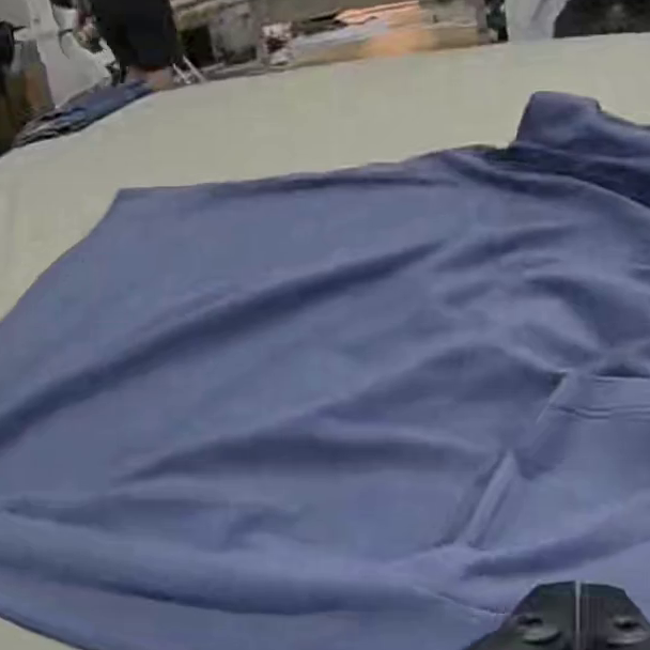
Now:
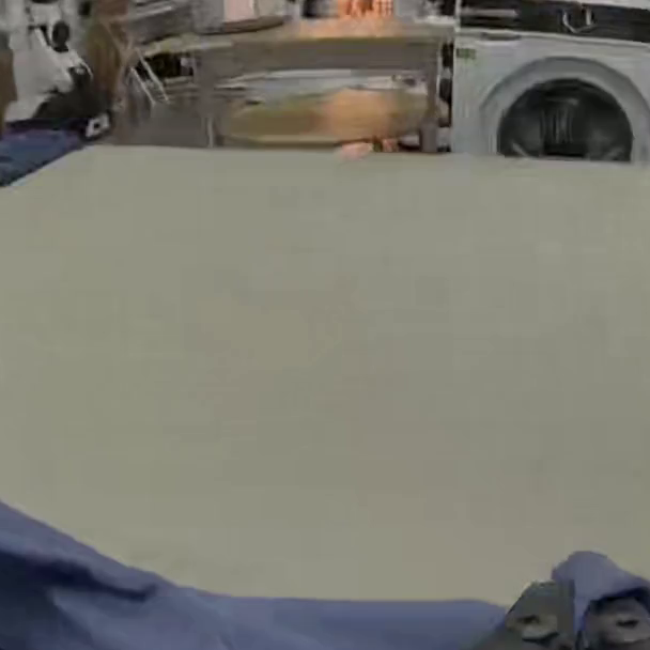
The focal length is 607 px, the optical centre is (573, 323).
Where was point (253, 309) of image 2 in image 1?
[360, 147]
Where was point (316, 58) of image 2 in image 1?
out of view
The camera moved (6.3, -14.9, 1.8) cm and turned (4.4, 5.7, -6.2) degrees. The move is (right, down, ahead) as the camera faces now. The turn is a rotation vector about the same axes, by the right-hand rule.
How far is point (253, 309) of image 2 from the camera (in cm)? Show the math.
Match in image 1: (360, 147)
Lens distortion: too large to triangulate
Estimated depth ≈ 56.2 cm
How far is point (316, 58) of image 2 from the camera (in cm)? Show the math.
Match in image 1: out of view, so can't triangulate
Estimated depth ≈ 144.8 cm
